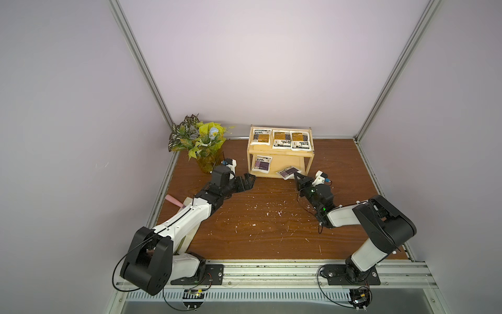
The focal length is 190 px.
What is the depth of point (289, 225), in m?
0.883
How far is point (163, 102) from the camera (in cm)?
105.8
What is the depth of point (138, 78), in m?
0.904
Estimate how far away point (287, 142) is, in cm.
90.8
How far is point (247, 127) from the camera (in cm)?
98.3
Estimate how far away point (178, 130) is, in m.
0.952
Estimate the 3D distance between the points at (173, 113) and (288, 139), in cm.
71.2
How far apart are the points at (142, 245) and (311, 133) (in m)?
0.803
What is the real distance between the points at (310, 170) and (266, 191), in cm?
25.4
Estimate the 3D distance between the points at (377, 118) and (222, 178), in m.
0.971
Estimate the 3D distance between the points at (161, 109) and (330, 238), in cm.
109.1
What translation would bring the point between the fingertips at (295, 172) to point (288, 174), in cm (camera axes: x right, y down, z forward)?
-2.9, 0.8, 2.0
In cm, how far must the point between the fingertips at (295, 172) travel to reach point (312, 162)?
9.6
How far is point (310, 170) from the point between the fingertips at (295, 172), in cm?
9.6
